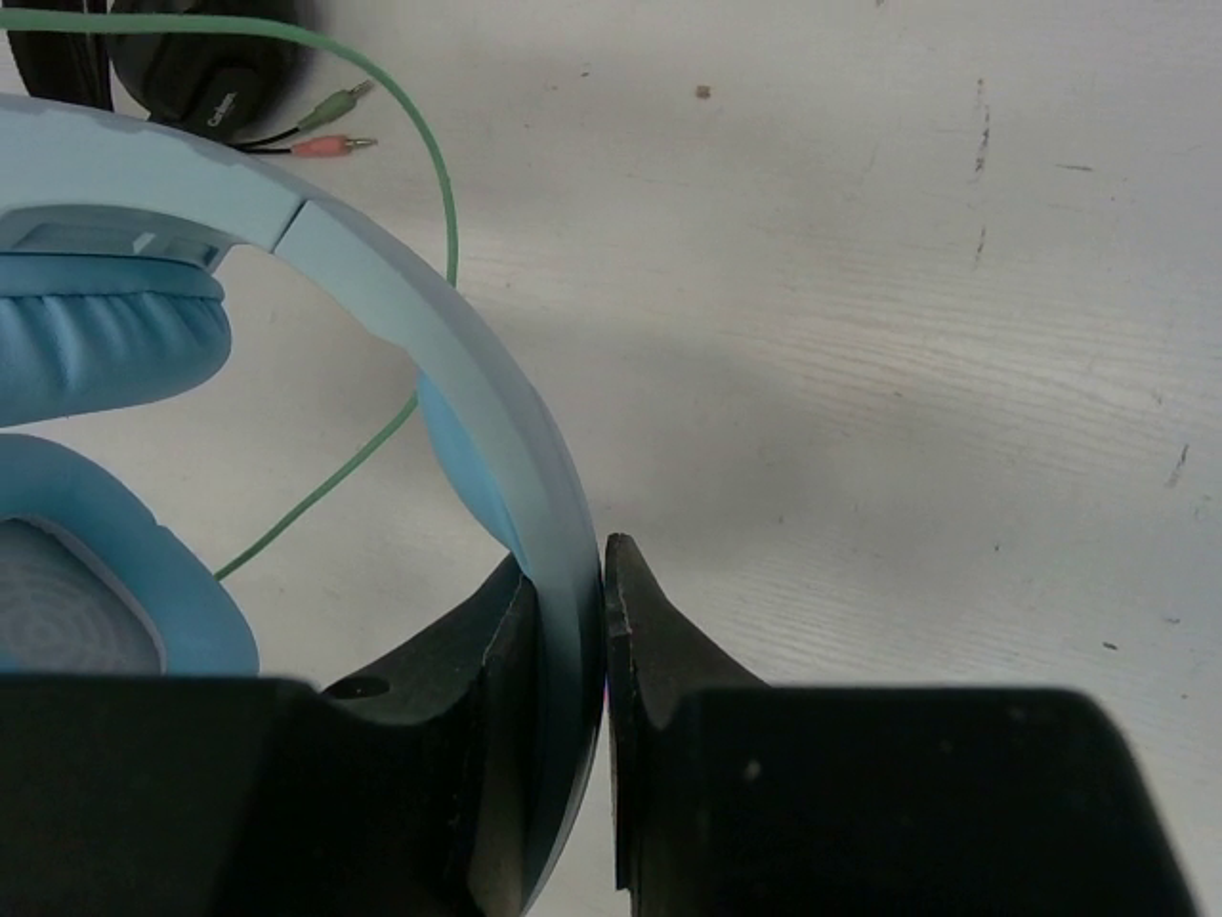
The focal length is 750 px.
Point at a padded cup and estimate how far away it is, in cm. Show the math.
Location: (96, 325)
Opposite edges: (115, 256), (115, 407)
Apparent size = 407 − 256 = 151 px
True size ≈ 2.4 cm
Distance = focal length × true size ÷ apparent size = 750 × 2.4 ÷ 151 = 11.9 cm
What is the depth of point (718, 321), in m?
0.316
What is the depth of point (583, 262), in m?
0.337
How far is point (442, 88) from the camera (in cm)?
35.6
